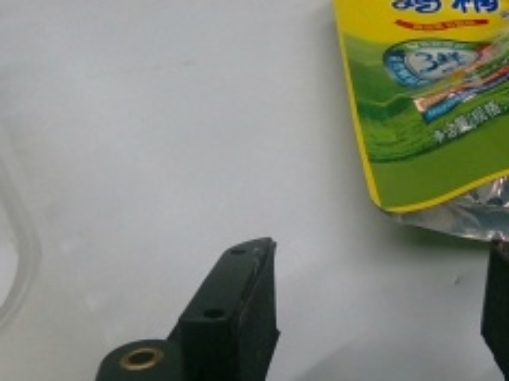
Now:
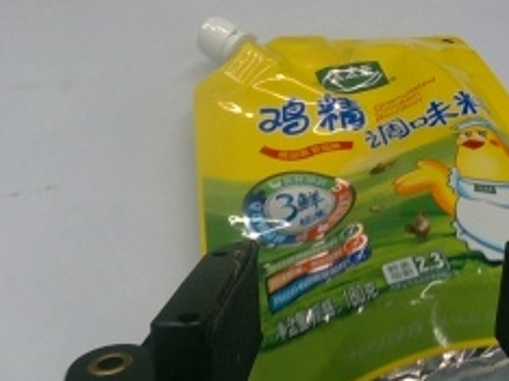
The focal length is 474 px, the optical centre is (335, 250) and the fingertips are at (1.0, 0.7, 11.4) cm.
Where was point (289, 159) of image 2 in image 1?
[425, 30]
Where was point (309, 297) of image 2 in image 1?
[470, 103]
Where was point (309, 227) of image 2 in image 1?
[454, 72]
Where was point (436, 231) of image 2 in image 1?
out of view
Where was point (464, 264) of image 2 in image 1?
out of view
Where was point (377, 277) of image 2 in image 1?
out of view
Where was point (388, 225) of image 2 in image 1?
out of view
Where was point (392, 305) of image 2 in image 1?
out of view
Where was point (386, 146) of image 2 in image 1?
out of view
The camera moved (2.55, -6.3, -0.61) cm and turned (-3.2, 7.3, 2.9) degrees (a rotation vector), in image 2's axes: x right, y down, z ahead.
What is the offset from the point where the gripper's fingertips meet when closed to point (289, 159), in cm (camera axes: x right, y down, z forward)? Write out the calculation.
Same point in image 1: (425, 30)
Lens distortion: small
Without the rotation = (425, 30) rotated by (3.2, -7.3, -2.9) degrees = (353, -2)
Parallax in y = -2 - 159 = -161 px
Pixels from centre = -2 - 250 = -252 px
Depth = (focal length × move down - pixels from centre × move ahead) / parallax = (474 × (-6.3) - (-252) × (-0.61)) / (-161) = (-2986.2 - 153.72) / (-161) = -3139.92 / (-161) = 19.5 cm
Right of the camera = (x - centre x) × depth / focal length = (289 - 335) × 19.5 / 474 = -1.9 cm
Down from the camera = (y - centre y) × depth / focal length = (159 - 250) × 19.5 / 474 = -3.7 cm
Offset = (right, down, depth) - fingertips = (-1.9, -3.7, 19.5) - (1.0, 0.7, 11.4) = (-2.9, -4.4, 8.1) cm
Is that point where the fingertips would close? no
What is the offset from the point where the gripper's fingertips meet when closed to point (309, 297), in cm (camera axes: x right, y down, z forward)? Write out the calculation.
Same point in image 1: (470, 103)
Lens distortion: small
Without the rotation = (470, 103) rotated by (3.2, -7.3, -2.9) degrees = (400, 73)
Parallax in y = 73 - 297 = -224 px
Pixels from centre = 73 - 250 = -177 px
Depth = (focal length × move down - pixels from centre × move ahead) / parallax = (474 × (-6.3) - (-177) × (-0.61)) / (-224) = (-2986.2 - 107.97) / (-224) = -3094.17 / (-224) = 13.8 cm
Right of the camera = (x - centre x) × depth / focal length = (309 - 335) × 13.8 / 474 = -0.8 cm
Down from the camera = (y - centre y) × depth / focal length = (297 - 250) × 13.8 / 474 = 1.4 cm
Offset = (right, down, depth) - fingertips = (-0.8, 1.4, 13.8) - (1.0, 0.7, 11.4) = (-1.8, 0.7, 2.4) cm
Is that point where the fingertips would close? no
